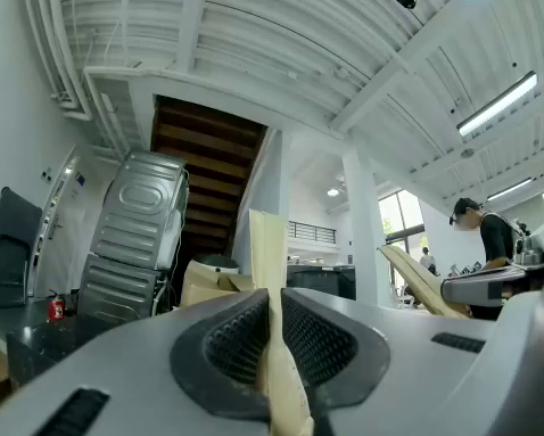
**Question:** Which object lies further away from the lens, the spot at pixel [359, 129] or the spot at pixel [355, 106]?
**Answer:** The spot at pixel [359, 129].

**Question:** Which object lies further away from the lens, the spot at pixel [406, 146] or the spot at pixel [307, 106]?
**Answer:** The spot at pixel [406, 146].

**Question:** Which object lies further away from the lens, the spot at pixel [409, 149] or the spot at pixel [390, 235]?
**Answer:** The spot at pixel [390, 235].

**Question:** Could you tell me how far apart the spot at pixel [359, 129] and the spot at pixel [390, 235] really are?
**Answer:** 428 cm.

**Question:** Find the distance between the spot at pixel [307, 106] and the spot at pixel [146, 146].
**Answer:** 201 cm.

